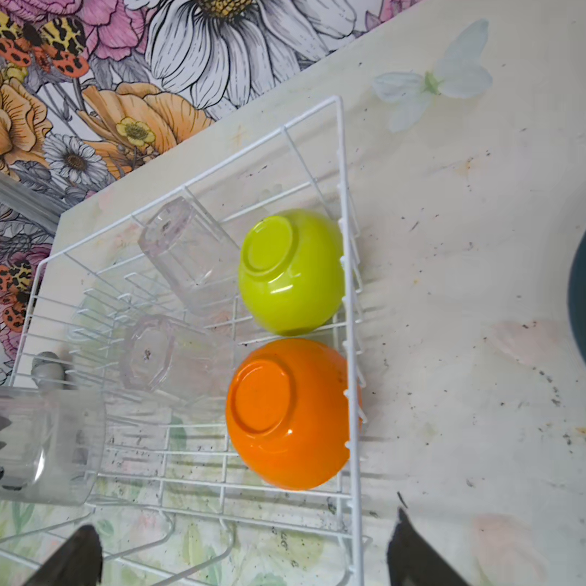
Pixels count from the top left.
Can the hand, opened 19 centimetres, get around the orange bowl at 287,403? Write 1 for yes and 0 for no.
1

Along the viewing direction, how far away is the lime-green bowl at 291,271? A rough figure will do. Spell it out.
twenty-nine centimetres

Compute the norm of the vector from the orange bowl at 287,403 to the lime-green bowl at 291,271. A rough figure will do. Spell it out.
ten centimetres

